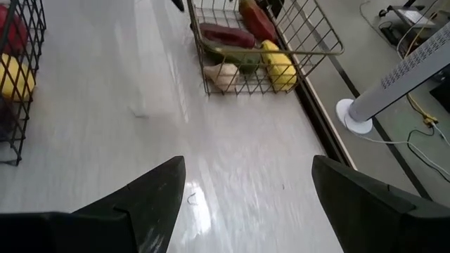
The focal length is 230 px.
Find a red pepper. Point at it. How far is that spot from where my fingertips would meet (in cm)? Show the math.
Where the fingertips would meet: at (249, 166), depth ~ 10.9 cm
Red pepper: at (230, 36), depth ~ 43.3 cm
Forward = object depth - fingertip depth = 43.3 - 10.9 = 32.4 cm
Right of the fingertips ~ -0.5 cm
Down from the fingertips ~ -19.1 cm
Distance = sqrt(forward**2 + right**2 + down**2) = sqrt(32.4**2 + (-0.5)**2 + (-19.1)**2) = 37.6 cm
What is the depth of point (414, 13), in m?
2.475
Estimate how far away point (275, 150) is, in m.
0.372
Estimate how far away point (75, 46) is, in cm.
38.1
